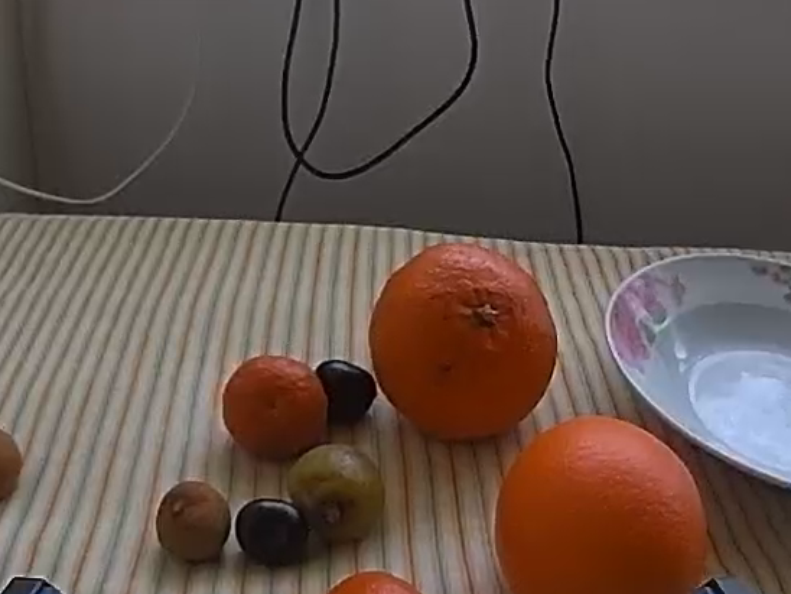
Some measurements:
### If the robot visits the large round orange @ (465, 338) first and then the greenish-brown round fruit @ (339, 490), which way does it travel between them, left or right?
Left

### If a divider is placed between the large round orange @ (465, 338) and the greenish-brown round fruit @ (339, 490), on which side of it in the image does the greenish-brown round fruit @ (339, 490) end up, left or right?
Left

